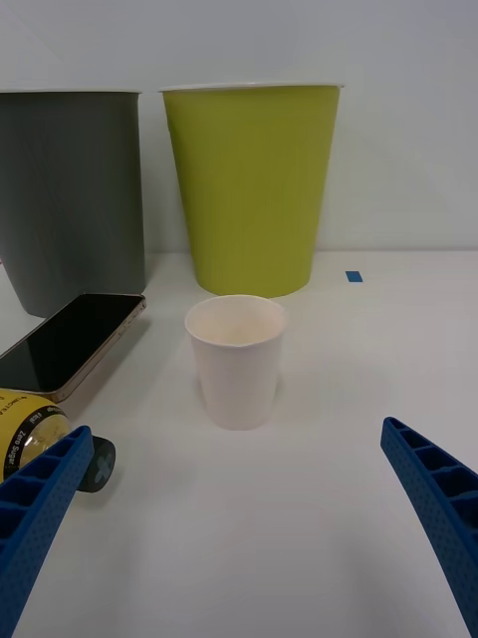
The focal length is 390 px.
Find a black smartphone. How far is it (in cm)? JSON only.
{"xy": [70, 341], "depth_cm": 32.7}
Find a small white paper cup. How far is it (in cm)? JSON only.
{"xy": [238, 359], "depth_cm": 24.5}
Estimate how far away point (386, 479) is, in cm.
24.8
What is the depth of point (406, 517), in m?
0.23
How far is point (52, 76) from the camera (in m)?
0.52
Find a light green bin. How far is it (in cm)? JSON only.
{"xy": [252, 184], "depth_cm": 40.2}
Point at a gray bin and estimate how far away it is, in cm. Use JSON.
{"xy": [70, 200], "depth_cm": 38.0}
